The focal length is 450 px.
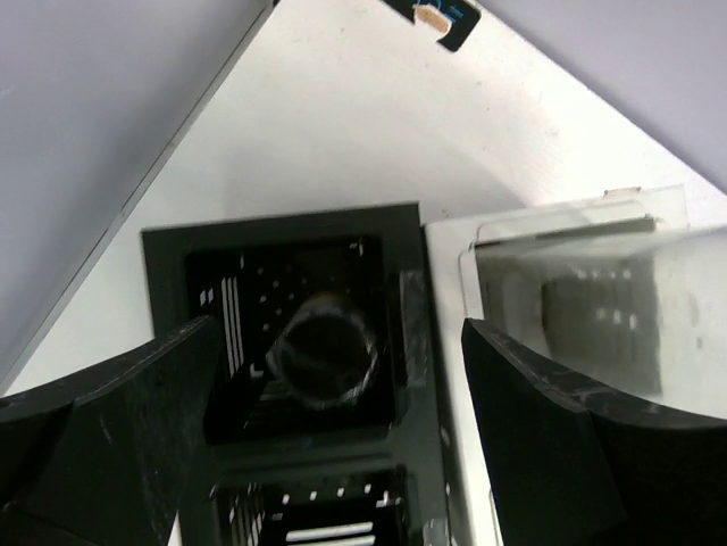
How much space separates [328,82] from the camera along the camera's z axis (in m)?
0.296

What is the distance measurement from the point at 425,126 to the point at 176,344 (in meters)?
0.239

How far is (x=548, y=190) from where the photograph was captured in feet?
1.008

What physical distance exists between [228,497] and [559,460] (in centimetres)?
14.3

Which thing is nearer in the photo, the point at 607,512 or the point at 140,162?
the point at 607,512

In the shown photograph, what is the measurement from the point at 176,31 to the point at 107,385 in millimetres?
251

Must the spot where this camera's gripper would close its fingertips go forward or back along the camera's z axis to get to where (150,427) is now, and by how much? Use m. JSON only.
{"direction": "back", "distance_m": 0.048}

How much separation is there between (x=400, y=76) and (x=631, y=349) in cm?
25.1

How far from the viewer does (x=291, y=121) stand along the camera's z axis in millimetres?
296

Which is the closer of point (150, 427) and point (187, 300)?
point (150, 427)

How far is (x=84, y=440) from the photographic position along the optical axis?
77mm

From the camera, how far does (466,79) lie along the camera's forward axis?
0.989 feet

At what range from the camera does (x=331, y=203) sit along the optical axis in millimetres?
299

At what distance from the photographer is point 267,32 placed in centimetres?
29.3

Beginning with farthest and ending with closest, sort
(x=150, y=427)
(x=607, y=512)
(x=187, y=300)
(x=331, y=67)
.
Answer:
(x=331, y=67), (x=187, y=300), (x=150, y=427), (x=607, y=512)

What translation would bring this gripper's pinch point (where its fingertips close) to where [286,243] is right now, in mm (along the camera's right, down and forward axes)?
(-21, -30, 24)

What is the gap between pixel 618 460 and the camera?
60 millimetres

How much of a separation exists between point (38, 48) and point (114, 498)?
0.197m

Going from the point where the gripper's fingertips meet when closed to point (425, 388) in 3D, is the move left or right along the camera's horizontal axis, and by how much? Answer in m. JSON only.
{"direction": "right", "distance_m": 0.033}

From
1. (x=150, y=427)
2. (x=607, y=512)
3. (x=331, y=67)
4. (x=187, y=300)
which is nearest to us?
(x=607, y=512)

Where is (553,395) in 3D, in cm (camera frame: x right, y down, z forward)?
(3.7, 2.2, 8.3)

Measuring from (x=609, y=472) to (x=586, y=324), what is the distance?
6.6cm

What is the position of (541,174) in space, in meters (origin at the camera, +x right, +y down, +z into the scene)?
(0.129, -0.071, 0.307)

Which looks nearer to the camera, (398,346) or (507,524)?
(507,524)

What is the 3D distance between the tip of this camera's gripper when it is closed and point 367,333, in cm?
2.9

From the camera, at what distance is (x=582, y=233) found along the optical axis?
17.6 centimetres

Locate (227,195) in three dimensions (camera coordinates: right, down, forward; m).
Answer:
(-0.084, -0.054, 0.295)
